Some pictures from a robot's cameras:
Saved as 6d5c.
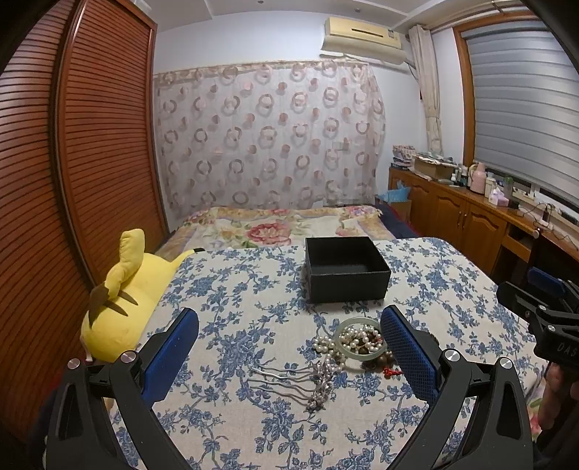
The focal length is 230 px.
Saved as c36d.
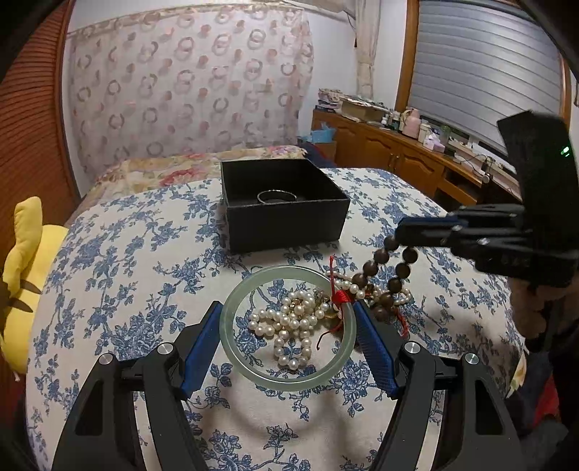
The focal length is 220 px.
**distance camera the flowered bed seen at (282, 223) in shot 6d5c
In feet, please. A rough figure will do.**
5 ft

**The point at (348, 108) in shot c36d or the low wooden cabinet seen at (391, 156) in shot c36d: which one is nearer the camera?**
the low wooden cabinet seen at (391, 156) in shot c36d

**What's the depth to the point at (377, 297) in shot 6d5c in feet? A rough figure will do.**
1 ft

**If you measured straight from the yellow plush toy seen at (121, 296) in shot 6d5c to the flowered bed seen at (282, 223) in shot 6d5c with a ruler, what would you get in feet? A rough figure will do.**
3 ft

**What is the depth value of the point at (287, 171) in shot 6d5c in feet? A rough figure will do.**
7 ft

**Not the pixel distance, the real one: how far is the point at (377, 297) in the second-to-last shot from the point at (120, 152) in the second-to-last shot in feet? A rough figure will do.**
4 ft

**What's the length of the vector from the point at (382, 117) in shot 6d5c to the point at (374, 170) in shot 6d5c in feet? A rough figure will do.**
2 ft

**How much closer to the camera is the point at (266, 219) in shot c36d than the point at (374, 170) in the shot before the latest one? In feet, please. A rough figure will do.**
7 ft

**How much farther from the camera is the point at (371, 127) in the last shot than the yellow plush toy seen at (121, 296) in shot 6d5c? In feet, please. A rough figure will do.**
3 ft

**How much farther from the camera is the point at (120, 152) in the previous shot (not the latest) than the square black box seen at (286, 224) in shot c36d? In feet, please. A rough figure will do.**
2 ft

